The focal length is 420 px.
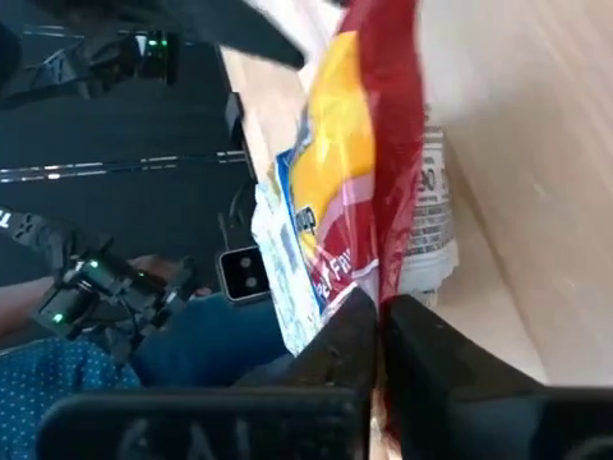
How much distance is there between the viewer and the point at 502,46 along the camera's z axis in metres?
0.127

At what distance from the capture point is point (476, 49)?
13.7 centimetres

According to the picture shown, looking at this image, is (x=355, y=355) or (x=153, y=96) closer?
(x=355, y=355)

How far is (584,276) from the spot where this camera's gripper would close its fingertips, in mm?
63

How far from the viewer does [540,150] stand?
12.1 centimetres

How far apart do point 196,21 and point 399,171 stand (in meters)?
0.077

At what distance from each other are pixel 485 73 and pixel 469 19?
0.020 m

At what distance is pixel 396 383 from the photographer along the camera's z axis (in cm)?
8.2

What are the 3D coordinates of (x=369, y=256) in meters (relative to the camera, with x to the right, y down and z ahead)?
(0.015, 0.006, 0.096)

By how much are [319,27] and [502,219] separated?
0.524 feet

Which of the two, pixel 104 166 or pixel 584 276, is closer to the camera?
pixel 584 276

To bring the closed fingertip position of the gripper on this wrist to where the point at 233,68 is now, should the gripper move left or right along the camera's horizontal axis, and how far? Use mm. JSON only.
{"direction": "left", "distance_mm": 89}

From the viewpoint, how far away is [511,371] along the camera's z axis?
0.061 m

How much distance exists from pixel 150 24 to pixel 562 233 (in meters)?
0.150

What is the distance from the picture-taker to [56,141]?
2.366 meters

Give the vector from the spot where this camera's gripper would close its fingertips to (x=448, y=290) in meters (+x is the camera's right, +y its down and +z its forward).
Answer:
(0.042, 0.006, 0.061)

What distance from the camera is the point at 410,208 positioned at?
0.095 metres

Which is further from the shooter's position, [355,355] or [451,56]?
[451,56]

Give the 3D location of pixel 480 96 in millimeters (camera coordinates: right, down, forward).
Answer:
(60, -46, 138)

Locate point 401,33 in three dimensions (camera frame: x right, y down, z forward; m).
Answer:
(0.021, -0.043, 0.089)

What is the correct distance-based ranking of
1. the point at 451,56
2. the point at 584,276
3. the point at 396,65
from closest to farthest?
the point at 396,65, the point at 584,276, the point at 451,56

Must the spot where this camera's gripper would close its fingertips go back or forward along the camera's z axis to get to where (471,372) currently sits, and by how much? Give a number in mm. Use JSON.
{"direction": "back", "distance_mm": 48}

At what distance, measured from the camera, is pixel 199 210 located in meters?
2.473

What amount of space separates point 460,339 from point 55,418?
61 mm

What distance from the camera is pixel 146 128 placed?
2.605 meters

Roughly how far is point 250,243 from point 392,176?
28.4 cm

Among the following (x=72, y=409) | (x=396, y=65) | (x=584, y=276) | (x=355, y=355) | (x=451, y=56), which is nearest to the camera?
(x=72, y=409)
